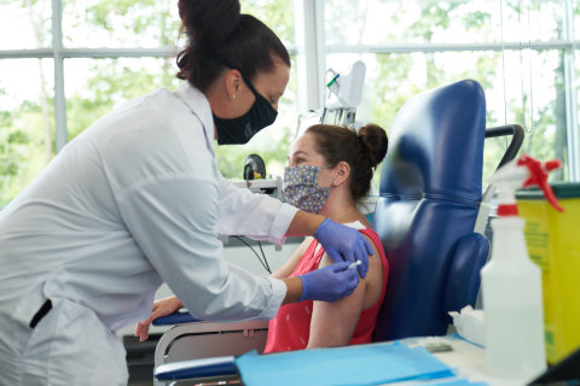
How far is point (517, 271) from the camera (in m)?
0.718
